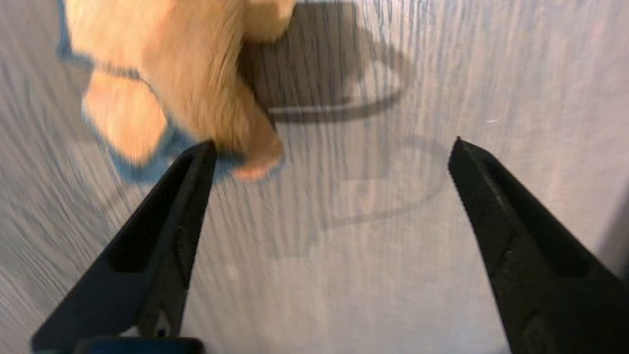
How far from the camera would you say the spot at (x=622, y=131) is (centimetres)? 26.6 cm
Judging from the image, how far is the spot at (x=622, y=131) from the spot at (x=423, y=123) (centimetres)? 14.8 cm
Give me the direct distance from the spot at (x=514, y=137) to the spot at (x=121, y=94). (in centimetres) 23.9 cm
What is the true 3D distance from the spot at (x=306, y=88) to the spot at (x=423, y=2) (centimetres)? 7.6 cm
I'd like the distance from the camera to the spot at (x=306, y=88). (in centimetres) 21.6 cm
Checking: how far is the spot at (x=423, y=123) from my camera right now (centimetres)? 24.0 cm
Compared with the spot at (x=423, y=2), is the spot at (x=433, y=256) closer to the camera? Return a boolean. false
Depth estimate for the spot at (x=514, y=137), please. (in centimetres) 25.7 cm
